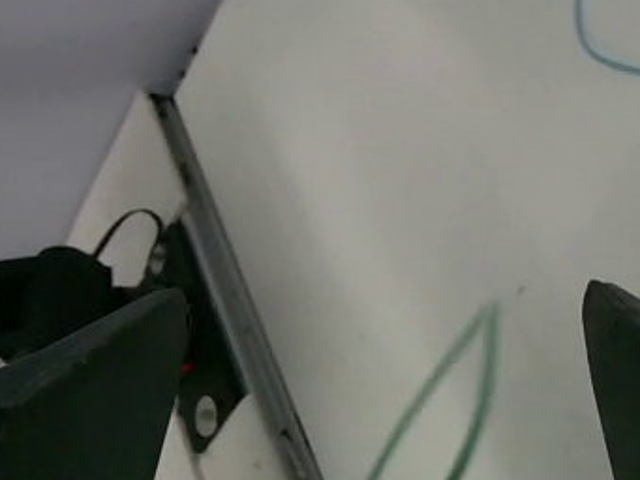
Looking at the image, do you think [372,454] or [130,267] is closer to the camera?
[372,454]

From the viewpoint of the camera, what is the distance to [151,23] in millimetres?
735

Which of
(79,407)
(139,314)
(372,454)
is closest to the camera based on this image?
(79,407)

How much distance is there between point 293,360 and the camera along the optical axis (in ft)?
1.675

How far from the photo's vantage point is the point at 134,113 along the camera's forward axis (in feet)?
2.586

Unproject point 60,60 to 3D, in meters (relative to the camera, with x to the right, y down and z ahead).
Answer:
(-0.246, -0.172, 0.734)

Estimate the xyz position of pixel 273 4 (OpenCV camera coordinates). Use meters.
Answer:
(-0.037, -0.190, 0.599)

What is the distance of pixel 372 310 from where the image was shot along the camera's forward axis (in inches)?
17.74

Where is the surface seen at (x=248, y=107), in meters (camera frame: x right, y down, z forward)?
(-0.057, -0.108, 0.609)

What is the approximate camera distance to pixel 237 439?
0.549 metres

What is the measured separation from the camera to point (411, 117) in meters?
0.443

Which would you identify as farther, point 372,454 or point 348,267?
point 348,267

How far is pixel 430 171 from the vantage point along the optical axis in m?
0.423

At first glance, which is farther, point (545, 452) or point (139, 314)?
point (545, 452)

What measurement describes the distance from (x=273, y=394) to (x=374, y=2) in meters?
0.275

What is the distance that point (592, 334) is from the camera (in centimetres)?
13.9

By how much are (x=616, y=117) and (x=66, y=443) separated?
293mm

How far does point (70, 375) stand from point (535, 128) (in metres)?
0.306

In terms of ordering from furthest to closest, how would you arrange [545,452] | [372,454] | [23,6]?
1. [23,6]
2. [372,454]
3. [545,452]

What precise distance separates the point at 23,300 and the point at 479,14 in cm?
35.5

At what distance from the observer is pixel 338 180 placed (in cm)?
49.5

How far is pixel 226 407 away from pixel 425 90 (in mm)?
280

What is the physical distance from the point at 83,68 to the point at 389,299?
45.8 centimetres
